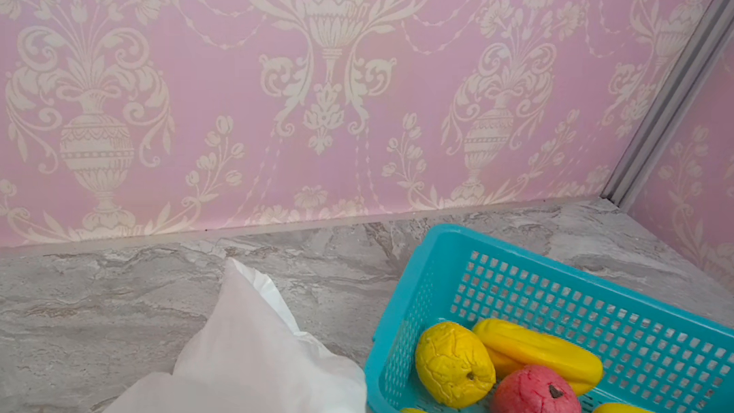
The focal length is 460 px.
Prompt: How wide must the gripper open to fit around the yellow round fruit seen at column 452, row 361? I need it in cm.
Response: ~7.1 centimeters

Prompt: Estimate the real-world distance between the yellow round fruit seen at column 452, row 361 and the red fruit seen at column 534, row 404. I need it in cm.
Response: ~7.8 centimeters

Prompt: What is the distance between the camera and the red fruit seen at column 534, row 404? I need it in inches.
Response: ~16.7 inches

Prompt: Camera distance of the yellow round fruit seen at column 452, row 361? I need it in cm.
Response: ~45.1 centimeters

